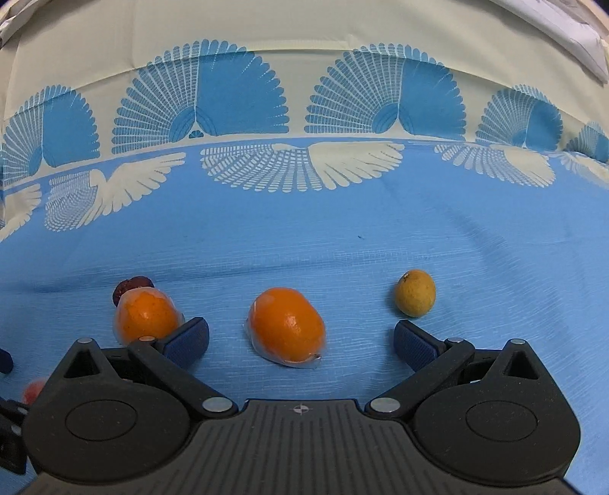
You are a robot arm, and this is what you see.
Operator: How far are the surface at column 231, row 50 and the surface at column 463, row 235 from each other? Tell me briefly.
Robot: It comes to 37 cm.
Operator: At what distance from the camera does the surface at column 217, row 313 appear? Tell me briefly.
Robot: I'd estimate 16 cm.
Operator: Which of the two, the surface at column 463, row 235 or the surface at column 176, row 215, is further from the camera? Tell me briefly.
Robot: It's the surface at column 176, row 215.
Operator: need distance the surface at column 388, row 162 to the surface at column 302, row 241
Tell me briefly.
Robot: Just about 18 cm.
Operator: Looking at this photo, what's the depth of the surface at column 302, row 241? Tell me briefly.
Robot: I'd estimate 21 cm.
